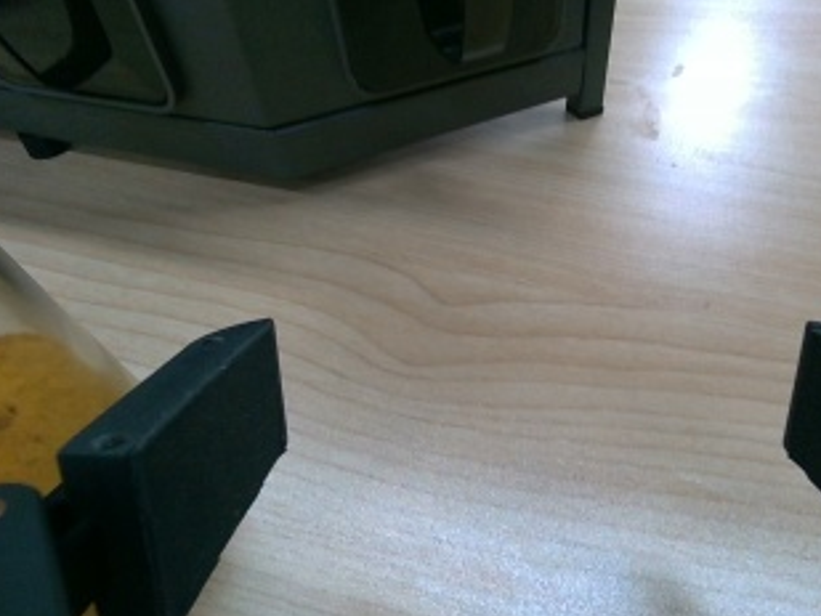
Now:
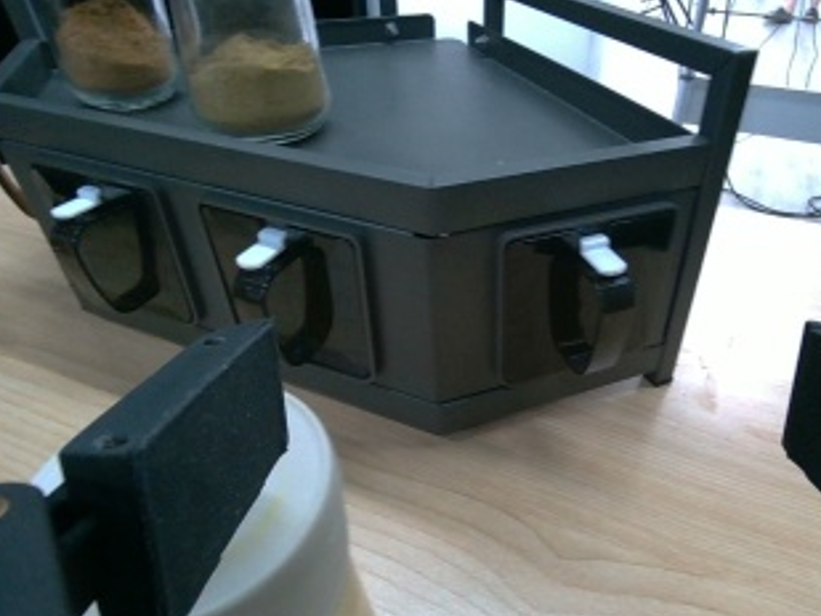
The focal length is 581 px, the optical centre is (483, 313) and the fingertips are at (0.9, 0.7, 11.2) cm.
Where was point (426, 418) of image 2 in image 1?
[262, 157]
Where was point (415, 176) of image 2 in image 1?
out of view
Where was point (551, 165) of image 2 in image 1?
out of view
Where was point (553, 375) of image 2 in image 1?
[438, 91]
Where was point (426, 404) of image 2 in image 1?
[255, 134]
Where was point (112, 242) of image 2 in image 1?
out of view
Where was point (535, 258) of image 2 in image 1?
out of view
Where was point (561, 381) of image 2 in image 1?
[450, 101]
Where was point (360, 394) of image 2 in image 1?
[166, 135]
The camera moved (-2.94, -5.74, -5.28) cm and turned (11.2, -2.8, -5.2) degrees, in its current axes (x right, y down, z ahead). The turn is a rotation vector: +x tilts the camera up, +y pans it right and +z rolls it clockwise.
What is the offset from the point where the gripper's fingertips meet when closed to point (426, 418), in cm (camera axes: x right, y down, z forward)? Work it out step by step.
Match in image 1: (262, 157)
Lens distortion: small
With the camera's turn undone = (262, 157) rotated by (-11.2, 2.8, 5.2) degrees = (310, 259)
Parallax in y = 259 - 418 = -159 px
Pixels from centre = 259 - 313 = -54 px
Depth = (focal length · move down - pixels from centre · move ahead) / parallax = (581 · (-5.74) - (-54) · (-5.28)) / (-159) = (-3334.94 - 285.12) / (-159) = -3620.06 / (-159) = 22.8 cm
Right of the camera = (x - centre x) · depth / focal length = (426 - 483) · 22.8 / 581 = -2.2 cm
Down from the camera = (y - centre y) · depth / focal length = (418 - 313) · 22.8 / 581 = 4.1 cm
From the fingertips = (right, down, depth) - fingertips = (-2.2, 4.1, 22.8) - (0.9, 0.7, 11.2) = (-3.1, 3.4, 11.6) cm
If I closed now, would that point be between the fingertips? no
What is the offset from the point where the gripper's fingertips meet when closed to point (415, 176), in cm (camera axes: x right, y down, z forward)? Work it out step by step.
Match in image 1: out of view, so can't triangulate
Depth ≈ 17.8 cm
Right of the camera = (x - centre x) · depth / focal length = (415 - 483) · 17.8 / 581 = -2.1 cm
Down from the camera = (y - centre y) · depth / focal length = (176 - 313) · 17.8 / 581 = -4.2 cm
From the fingertips = (right, down, depth) - fingertips = (-2.1, -4.2, 17.8) - (0.9, 0.7, 11.2) = (-3.0, -4.9, 6.6) cm
If I closed now, would that point be between the fingertips? no
